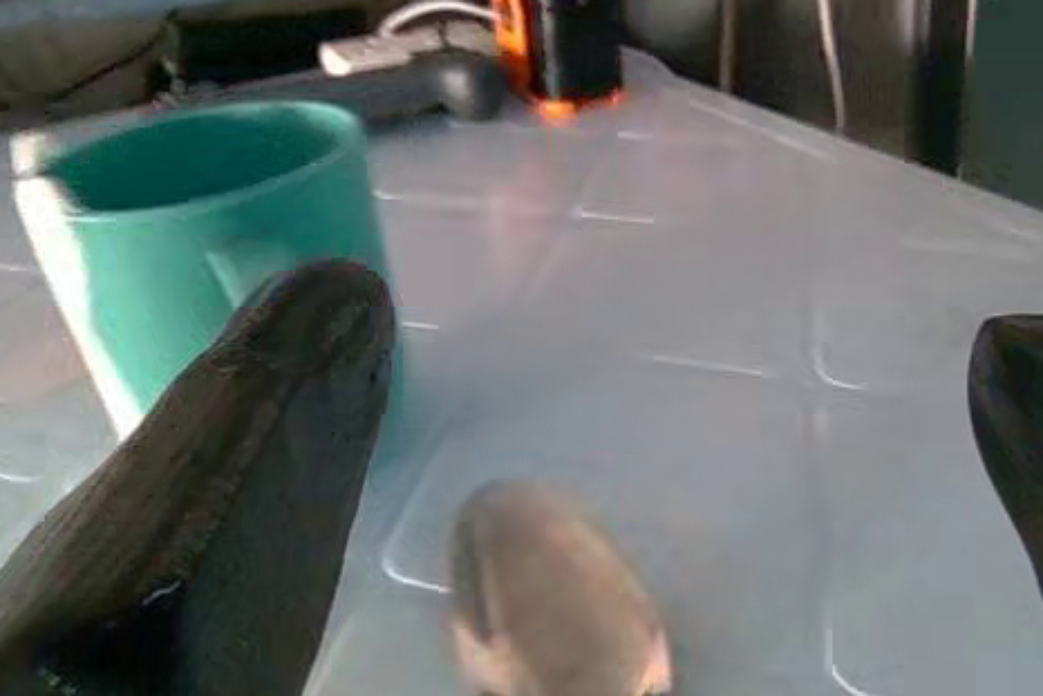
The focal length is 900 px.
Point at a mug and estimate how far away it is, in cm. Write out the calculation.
Location: (191, 229)
Edge pixels: (53, 298), (366, 154)
Apparent span = sqrt((366 - 53)^2 + (298 - 154)^2) = 345 px
True span: about 8.0 cm
Depth = focal length * true span / apparent span = 900 * 8.0 / 345 = 20.9 cm
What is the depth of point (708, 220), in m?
0.399
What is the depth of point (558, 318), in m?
0.329
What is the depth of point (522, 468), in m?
0.252
